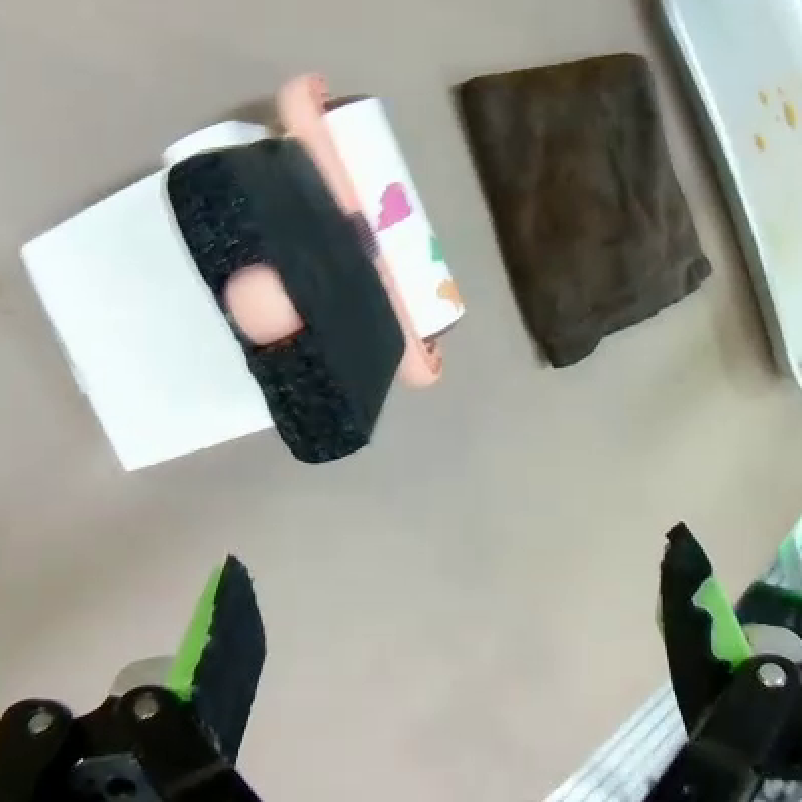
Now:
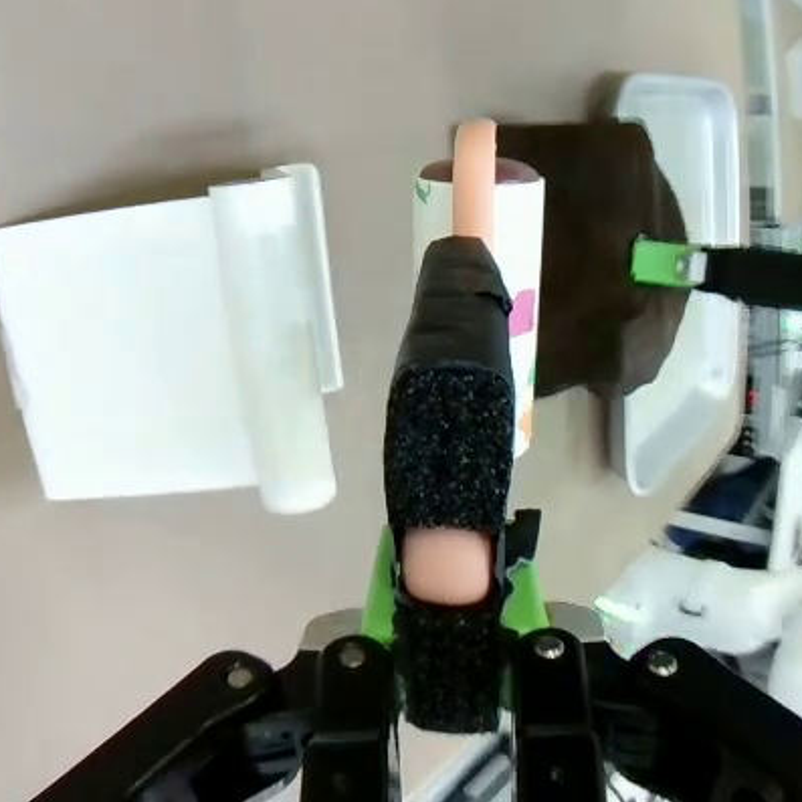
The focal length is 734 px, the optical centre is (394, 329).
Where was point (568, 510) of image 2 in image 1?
[732, 421]
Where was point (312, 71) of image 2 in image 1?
[304, 36]
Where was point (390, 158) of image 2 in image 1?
[414, 95]
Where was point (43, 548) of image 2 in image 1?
[131, 519]
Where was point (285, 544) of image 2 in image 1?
[391, 491]
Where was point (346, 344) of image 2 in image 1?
hidden
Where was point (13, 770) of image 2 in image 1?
hidden
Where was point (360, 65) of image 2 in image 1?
[355, 18]
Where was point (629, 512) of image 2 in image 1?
out of view
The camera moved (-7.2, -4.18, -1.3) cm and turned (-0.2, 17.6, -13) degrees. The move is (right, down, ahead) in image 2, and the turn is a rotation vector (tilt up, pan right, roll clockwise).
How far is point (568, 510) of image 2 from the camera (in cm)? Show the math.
In image 1: (732, 421)
Lens distortion: too large to triangulate
Depth ≈ 56.9 cm
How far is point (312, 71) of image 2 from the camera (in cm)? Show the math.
In image 1: (304, 36)
Lens distortion: too large to triangulate
Depth ≈ 32.7 cm
